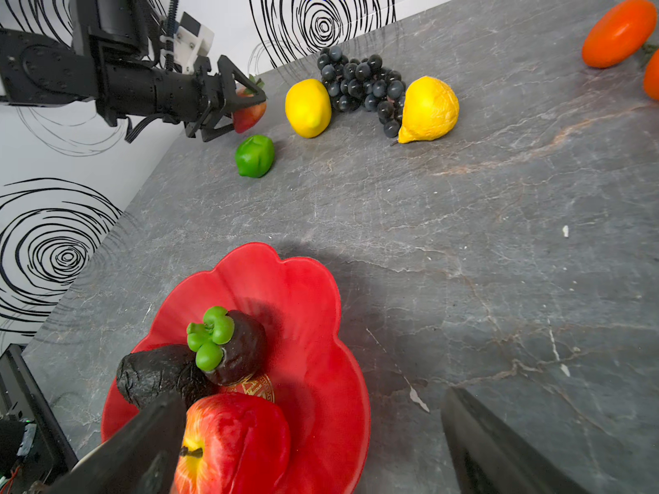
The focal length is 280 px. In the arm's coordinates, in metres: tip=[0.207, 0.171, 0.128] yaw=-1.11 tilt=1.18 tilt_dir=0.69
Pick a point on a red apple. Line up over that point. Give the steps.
Red apple: at (237, 439)
Spot straight below the gripper: (399, 434)
Offset right in the picture ≈ -0.082 m
Offset up in the picture ≈ -0.003 m
Picture right, in the arm's axes = (cos(yaw), sin(yaw)) = (cos(-1.11), sin(-1.11)) = (0.445, -0.896)
Picture up, in the arm's axes = (-sin(yaw), cos(yaw)) = (0.896, 0.445)
Move = offset right × picture right + offset up × picture up = -0.082 × (0.445, -0.896) + (-0.003) × (0.896, 0.445) = (-0.039, 0.072) m
Goal = tip + move = (0.207, 0.171) + (-0.039, 0.072) = (0.168, 0.243) m
Length of the move = √((-0.039)² + 0.072²) = 0.082 m
Lined up already (within 0.02 m)? 0.082 ≥ 0.02, so no
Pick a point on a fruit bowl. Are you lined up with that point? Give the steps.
Fruit bowl: at (286, 292)
Spot straight below the gripper: (399, 434)
Offset right in the picture ≈ -0.075 m
Offset up in the picture ≈ 0.104 m
Picture right, in the arm's axes = (cos(yaw), sin(yaw)) = (cos(-1.11), sin(-1.11)) = (0.445, -0.896)
Picture up, in the arm's axes = (-sin(yaw), cos(yaw)) = (0.896, 0.445)
Move = offset right × picture right + offset up × picture up = -0.075 × (0.445, -0.896) + 0.104 × (0.896, 0.445) = (0.060, 0.113) m
Goal = tip + move = (0.207, 0.171) + (0.060, 0.113) = (0.267, 0.284) m
Length of the move = √(0.060² + 0.113²) = 0.128 m
Lined up (within 0.02 m)? 0.128 ≥ 0.02, so no
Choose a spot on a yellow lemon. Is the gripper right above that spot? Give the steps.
Yellow lemon: at (432, 101)
Spot straight below the gripper: (399, 434)
Offset right in the picture ≈ 0.091 m
Offset up in the picture ≈ 0.236 m
Picture right, in the arm's axes = (cos(yaw), sin(yaw)) = (cos(-1.11), sin(-1.11)) = (0.445, -0.896)
Picture up, in the arm's axes = (-sin(yaw), cos(yaw)) = (0.896, 0.445)
Move = offset right × picture right + offset up × picture up = 0.091 × (0.445, -0.896) + 0.236 × (0.896, 0.445) = (0.252, 0.023) m
Goal = tip + move = (0.207, 0.171) + (0.252, 0.023) = (0.459, 0.194) m
Length of the move = √(0.252² + 0.023²) = 0.253 m
Lined up (within 0.02 m)? 0.253 ≥ 0.02, so no
